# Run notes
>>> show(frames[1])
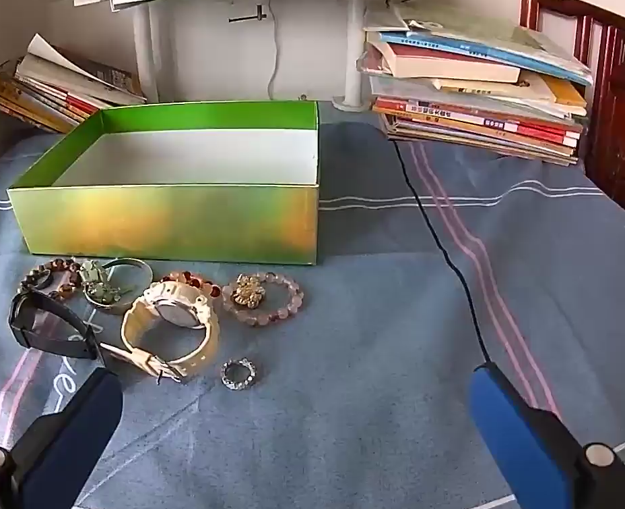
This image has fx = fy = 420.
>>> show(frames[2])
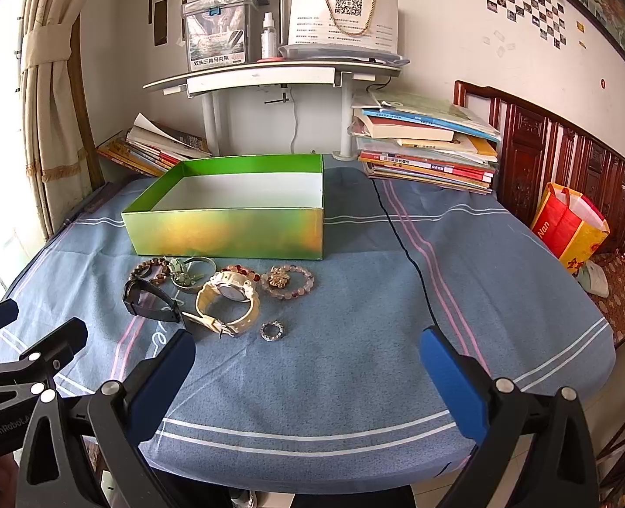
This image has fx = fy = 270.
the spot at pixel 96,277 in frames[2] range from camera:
299 millimeters
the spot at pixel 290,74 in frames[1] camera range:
692 millimeters
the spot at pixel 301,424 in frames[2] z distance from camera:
180 millimeters
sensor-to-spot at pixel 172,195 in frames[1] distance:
296 millimeters
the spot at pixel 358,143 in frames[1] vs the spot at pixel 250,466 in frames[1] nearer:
the spot at pixel 250,466 in frames[1]
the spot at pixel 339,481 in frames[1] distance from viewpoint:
199 millimeters
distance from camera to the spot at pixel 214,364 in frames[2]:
219 millimeters
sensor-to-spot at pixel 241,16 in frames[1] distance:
619 millimeters
